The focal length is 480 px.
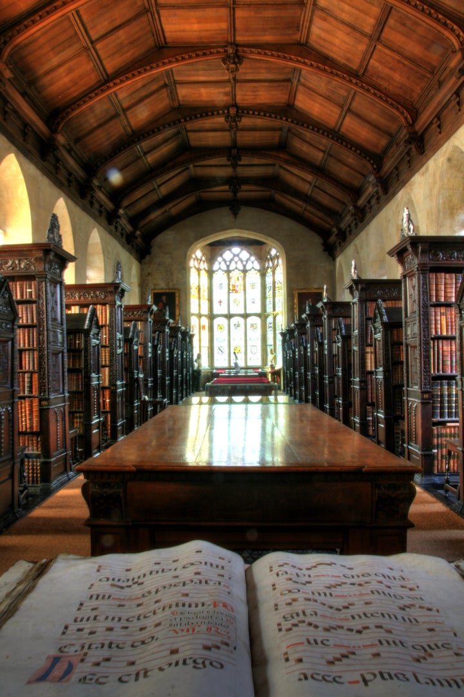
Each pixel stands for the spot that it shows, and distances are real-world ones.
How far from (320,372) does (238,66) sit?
19.7 ft

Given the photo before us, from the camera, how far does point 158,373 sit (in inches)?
395

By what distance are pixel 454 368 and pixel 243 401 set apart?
2.27 m

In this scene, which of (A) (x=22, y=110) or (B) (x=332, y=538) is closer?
(B) (x=332, y=538)

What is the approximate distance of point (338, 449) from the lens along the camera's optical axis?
204cm

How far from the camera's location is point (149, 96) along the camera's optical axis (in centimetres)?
1036

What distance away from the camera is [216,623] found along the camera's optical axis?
81 centimetres

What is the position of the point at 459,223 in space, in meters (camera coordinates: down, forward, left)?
(-2.16, 8.33, -3.94)

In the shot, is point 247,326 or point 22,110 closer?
point 22,110

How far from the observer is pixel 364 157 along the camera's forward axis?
10945 mm

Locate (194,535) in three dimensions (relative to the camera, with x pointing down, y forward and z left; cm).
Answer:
(72, 185, 15)

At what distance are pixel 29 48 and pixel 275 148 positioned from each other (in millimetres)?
7778

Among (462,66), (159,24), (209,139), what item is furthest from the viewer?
(209,139)

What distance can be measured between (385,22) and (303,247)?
10.7m

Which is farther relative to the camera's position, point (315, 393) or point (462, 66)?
point (315, 393)

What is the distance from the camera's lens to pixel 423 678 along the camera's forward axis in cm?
68

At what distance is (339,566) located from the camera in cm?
103

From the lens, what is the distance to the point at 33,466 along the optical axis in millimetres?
4973

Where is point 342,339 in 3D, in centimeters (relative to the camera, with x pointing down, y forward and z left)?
(-15, 767, -177)

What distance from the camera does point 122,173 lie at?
12.6 meters

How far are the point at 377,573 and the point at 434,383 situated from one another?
432 cm

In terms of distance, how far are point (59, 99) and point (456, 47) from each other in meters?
6.57

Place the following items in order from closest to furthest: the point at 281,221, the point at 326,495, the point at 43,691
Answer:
1. the point at 43,691
2. the point at 326,495
3. the point at 281,221
